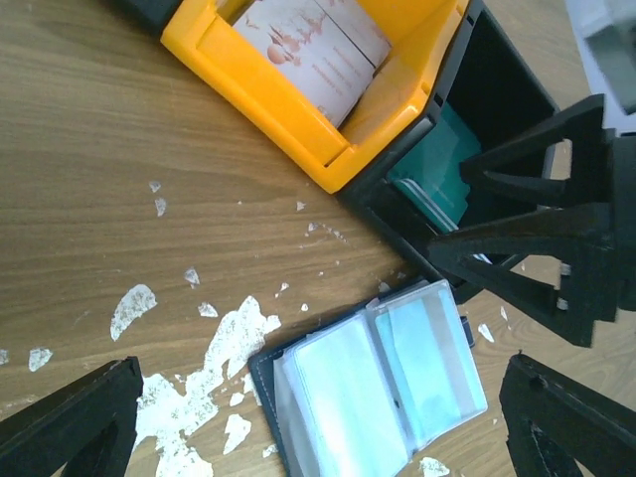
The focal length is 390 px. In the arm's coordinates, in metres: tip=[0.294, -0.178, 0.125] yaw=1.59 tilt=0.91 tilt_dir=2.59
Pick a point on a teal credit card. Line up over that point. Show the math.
Teal credit card: at (427, 176)
Spot straight below the gripper: (183, 371)
Gap right in the picture: about 0.167 m
Gap up in the picture: about 0.137 m
Picture right, in the arm's axes = (cos(yaw), sin(yaw)) = (cos(1.59), sin(1.59)) = (-0.019, 1.000)
Picture up, in the arm's axes = (-sin(yaw), cos(yaw)) = (-1.000, -0.019)
Move = gap right * picture right + gap up * picture up = 0.167 * (-0.019, 1.000) + 0.137 * (-1.000, -0.019) = (-0.140, 0.164) m
Goal = tip + move = (0.294, -0.178) + (-0.140, 0.164) = (0.154, -0.014) m
Length of the move = sqrt((-0.140)^2 + 0.164^2) = 0.216 m
Lined up before the move (within 0.02 m)? 0.216 >= 0.02, so no
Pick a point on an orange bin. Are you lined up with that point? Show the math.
Orange bin: at (200, 37)
Spot straight below the gripper: (183, 371)
Gap right in the picture: about -0.017 m, ignoring height (the point only appears right of the landing spot because of the viewpoint)
Gap up in the picture: about 0.153 m
Picture right, in the arm's axes = (cos(yaw), sin(yaw)) = (cos(1.59), sin(1.59)) = (-0.019, 1.000)
Picture up, in the arm's axes = (-sin(yaw), cos(yaw)) = (-1.000, -0.019)
Move = gap right * picture right + gap up * picture up = -0.017 * (-0.019, 1.000) + 0.153 * (-1.000, -0.019) = (-0.153, -0.020) m
Goal = tip + move = (0.294, -0.178) + (-0.153, -0.020) = (0.141, -0.198) m
Length of the move = sqrt((-0.153)^2 + (-0.020)^2) = 0.154 m
Lined up (within 0.02 m)? 0.154 >= 0.02, so no
